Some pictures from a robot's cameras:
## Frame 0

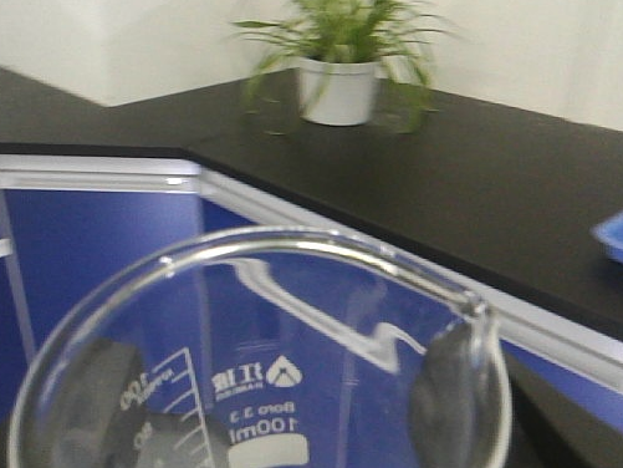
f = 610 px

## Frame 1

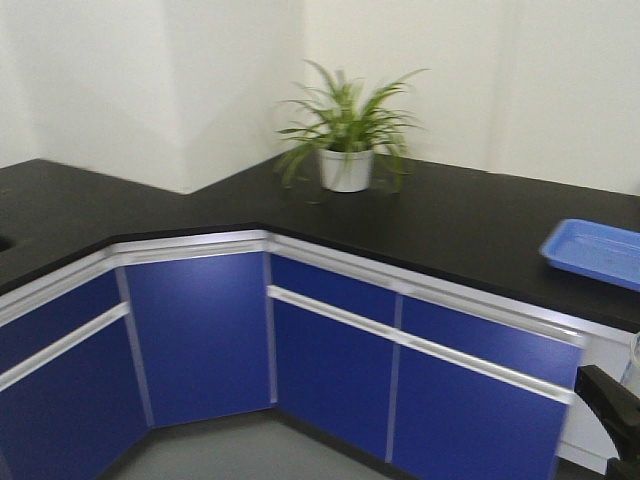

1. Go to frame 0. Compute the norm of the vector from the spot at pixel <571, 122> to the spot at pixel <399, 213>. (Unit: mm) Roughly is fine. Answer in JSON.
{"answer_mm": 640}
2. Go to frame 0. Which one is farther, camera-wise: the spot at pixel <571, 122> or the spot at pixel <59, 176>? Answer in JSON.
{"answer": "spot at pixel <571, 122>"}
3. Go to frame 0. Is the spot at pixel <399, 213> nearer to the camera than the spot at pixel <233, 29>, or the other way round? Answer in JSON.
{"answer": "spot at pixel <399, 213>"}
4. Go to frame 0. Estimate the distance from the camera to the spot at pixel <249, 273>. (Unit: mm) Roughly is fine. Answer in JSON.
{"answer_mm": 120}
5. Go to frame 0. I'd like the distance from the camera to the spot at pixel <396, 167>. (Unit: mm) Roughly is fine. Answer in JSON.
{"answer_mm": 1083}
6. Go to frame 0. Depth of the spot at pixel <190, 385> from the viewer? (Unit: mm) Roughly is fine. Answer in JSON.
{"answer_mm": 119}
